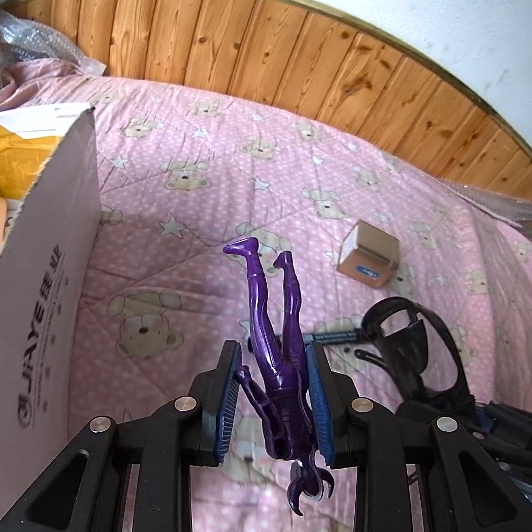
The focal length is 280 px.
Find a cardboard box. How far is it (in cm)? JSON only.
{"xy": [368, 256], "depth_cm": 27.0}
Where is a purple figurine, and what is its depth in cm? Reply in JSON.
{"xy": [283, 411], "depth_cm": 10.5}
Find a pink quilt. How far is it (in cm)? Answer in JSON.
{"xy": [198, 170], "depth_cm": 32.7}
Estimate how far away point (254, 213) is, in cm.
31.2
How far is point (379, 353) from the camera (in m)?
0.25
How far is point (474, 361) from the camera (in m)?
0.28
